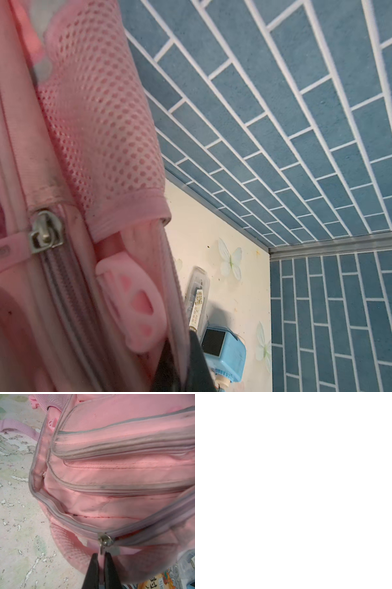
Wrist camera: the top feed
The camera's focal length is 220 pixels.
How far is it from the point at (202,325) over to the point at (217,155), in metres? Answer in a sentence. The distance separating the point at (202,325) and the point at (217,155) is roughly 0.306 metres.
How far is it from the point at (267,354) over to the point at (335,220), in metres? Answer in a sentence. The distance separating the point at (267,354) and the point at (335,220) is roughly 0.368 metres.
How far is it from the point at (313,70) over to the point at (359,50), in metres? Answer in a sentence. The distance separating the point at (313,70) and the point at (359,50) is roughly 0.042 metres.
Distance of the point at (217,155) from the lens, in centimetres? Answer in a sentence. The depth of the point at (217,155) is 43.0 centimetres.
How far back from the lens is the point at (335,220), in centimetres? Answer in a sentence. The distance from the camera to the point at (335,220) is 57.2 centimetres.
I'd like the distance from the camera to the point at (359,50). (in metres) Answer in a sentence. The z-distance from the camera to the point at (359,50) is 0.264 metres.
